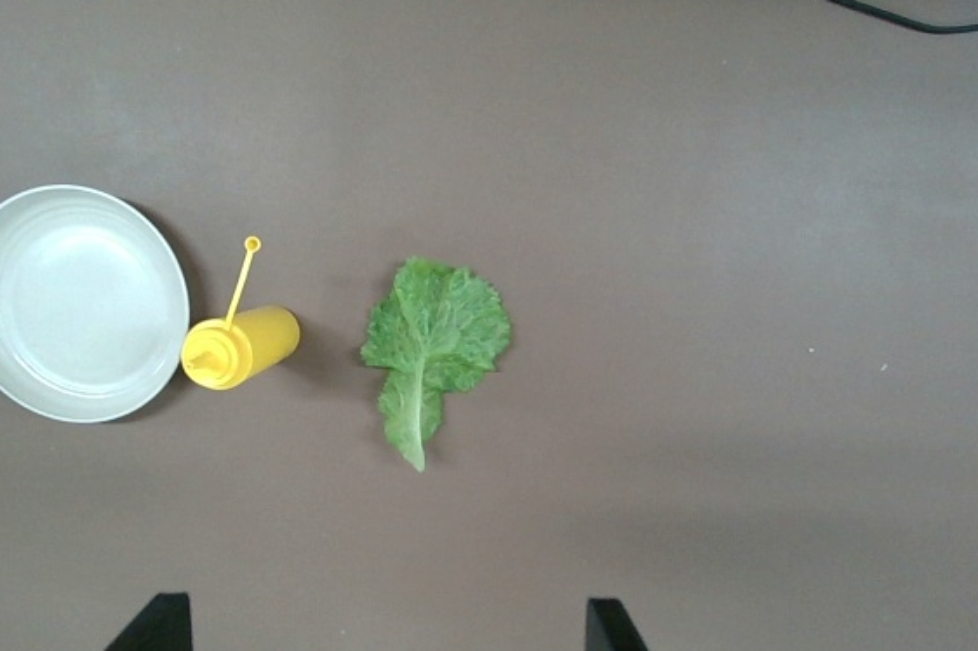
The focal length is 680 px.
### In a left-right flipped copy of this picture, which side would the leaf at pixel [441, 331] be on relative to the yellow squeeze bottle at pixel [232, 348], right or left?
left

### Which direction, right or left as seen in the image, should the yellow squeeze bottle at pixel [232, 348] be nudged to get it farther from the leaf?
left

